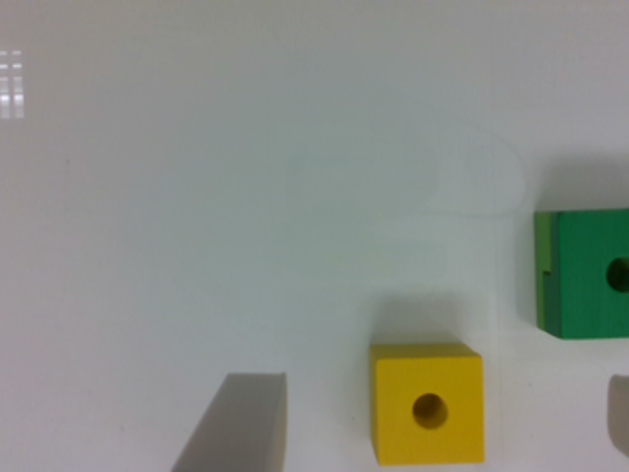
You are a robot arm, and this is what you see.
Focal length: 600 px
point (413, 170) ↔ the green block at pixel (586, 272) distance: 8.9 cm
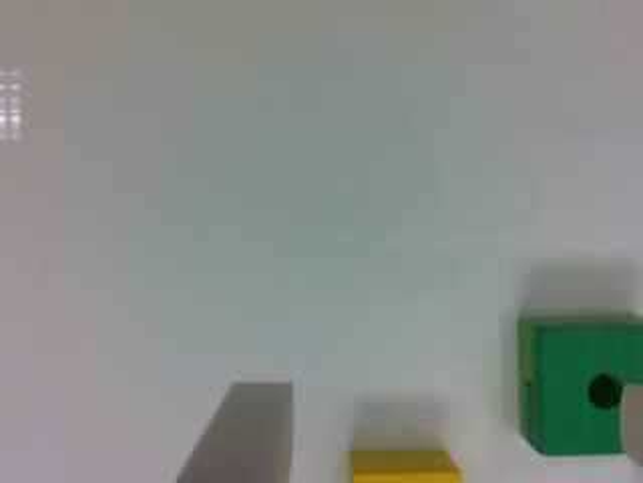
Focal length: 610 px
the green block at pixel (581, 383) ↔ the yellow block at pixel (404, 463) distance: 8.4 cm
